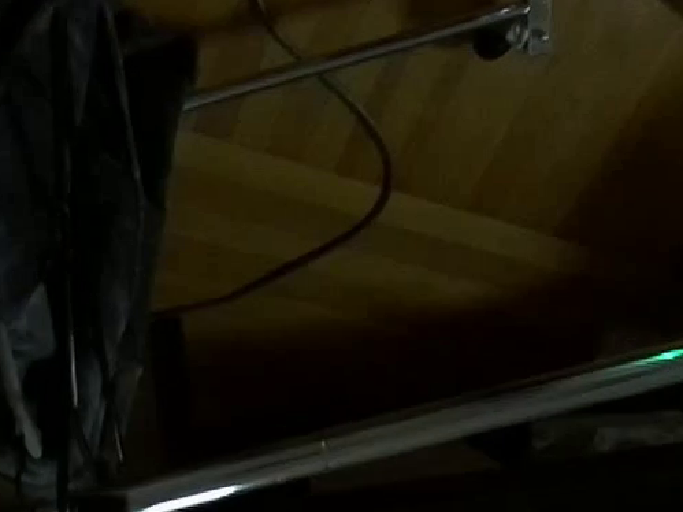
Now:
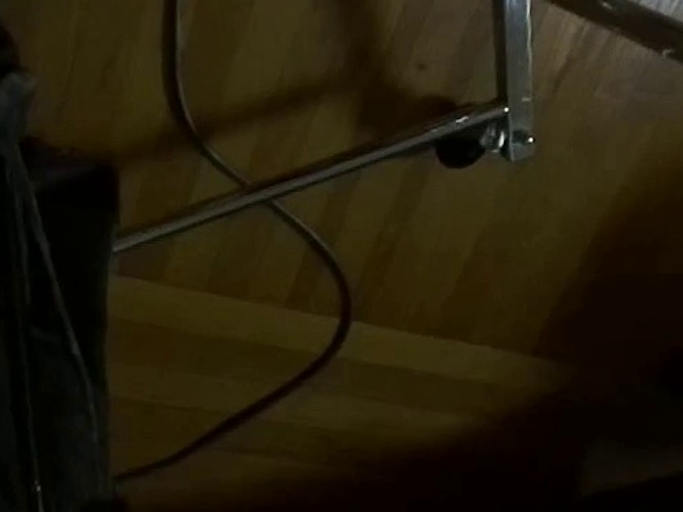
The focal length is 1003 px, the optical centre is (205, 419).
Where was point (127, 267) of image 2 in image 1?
[201, 126]
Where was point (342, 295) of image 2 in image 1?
[385, 166]
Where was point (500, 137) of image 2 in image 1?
[523, 34]
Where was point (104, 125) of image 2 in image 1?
[189, 3]
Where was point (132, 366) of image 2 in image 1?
[200, 212]
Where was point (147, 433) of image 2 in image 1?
[209, 271]
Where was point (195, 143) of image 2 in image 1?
[264, 22]
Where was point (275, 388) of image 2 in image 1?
[321, 243]
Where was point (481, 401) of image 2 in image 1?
[506, 274]
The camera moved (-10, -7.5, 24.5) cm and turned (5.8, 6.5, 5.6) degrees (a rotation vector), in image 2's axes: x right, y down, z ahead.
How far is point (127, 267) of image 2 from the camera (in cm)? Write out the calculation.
Same point in image 1: (201, 126)
Lens distortion: small
Without the rotation = (201, 126) rotated by (-5.8, -6.5, -5.6) degrees = (65, 239)
Parallax in x = 65 - 127 = -62 px
Pixels from centre = 65 - 205 = -140 px
Depth = (focal length × move right - pixels from centre × move ahead) / parallax = (1003 × (-10) - (-140) × 24.5) / (-62) = (-10030 - (-3430)) / (-62) = -6600 / (-62) = 106.5 cm
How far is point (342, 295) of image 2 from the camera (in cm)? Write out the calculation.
Same point in image 1: (385, 166)
Lens distortion: small
Without the rotation = (385, 166) rotated by (-5.8, -6.5, -5.6) degrees = (247, 264)
Parallax in x = 247 - 342 = -95 px
Pixels from centre = 247 - 205 = 42 px
Depth = (focal length × move right - pixels from centre × move ahead) / parallax = (1003 × (-10) - 42 × 24.5) / (-95) = (-10030 - 1029) / (-95) = -11059 / (-95) = 116.4 cm
